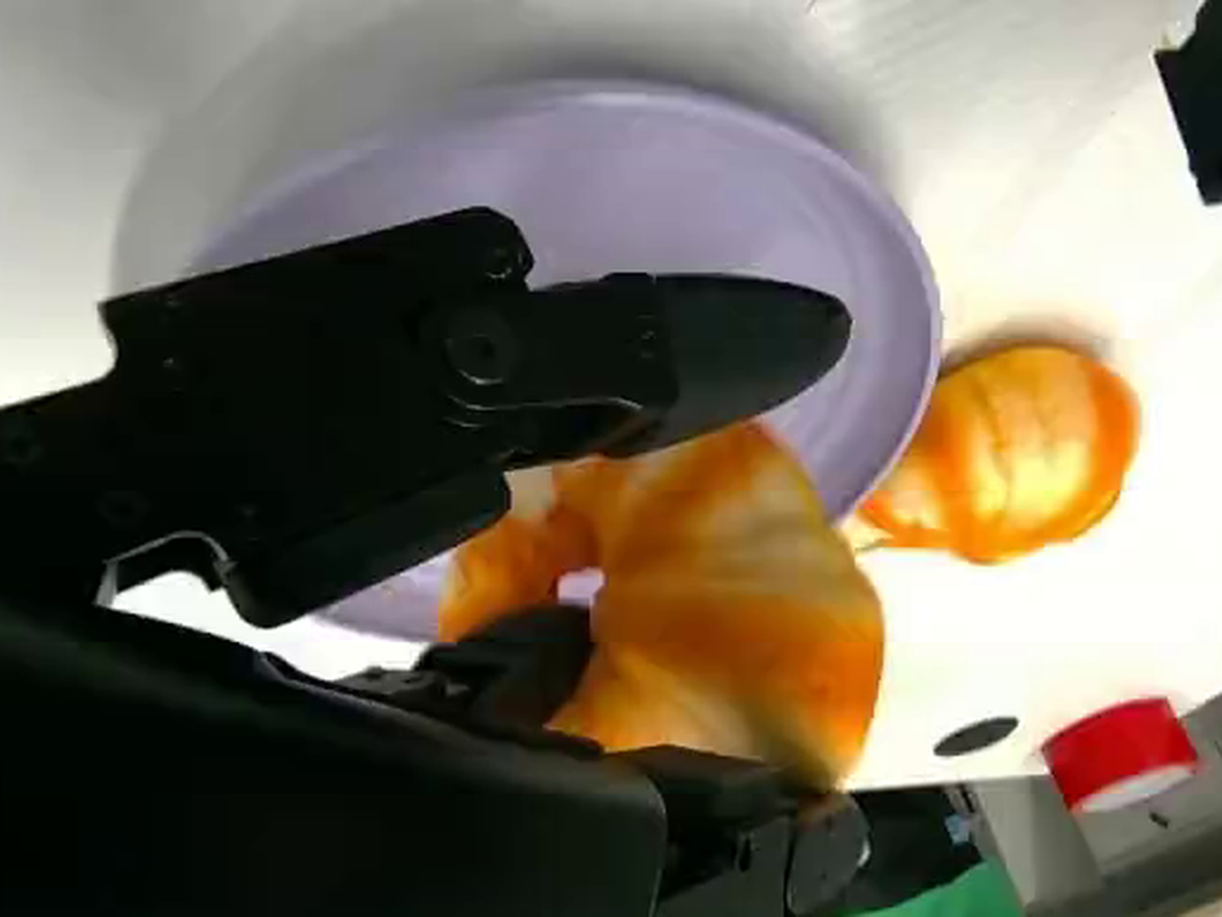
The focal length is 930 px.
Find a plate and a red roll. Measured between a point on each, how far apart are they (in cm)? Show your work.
Plate: pixel (640, 197), depth ~ 20.0 cm
Red roll: pixel (1123, 752), depth ~ 61.2 cm
Offset in the image plane ~ 36.0 cm
Depth offset = 61.2 - 20.0 = 41.2 cm
Distance = sqrt(offset in the image plane**2 + depth offset**2) = sqrt(36.0**2 + 41.2**2) = 54.7 cm
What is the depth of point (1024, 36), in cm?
19.6
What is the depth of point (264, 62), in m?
0.161
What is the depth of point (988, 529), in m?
0.305
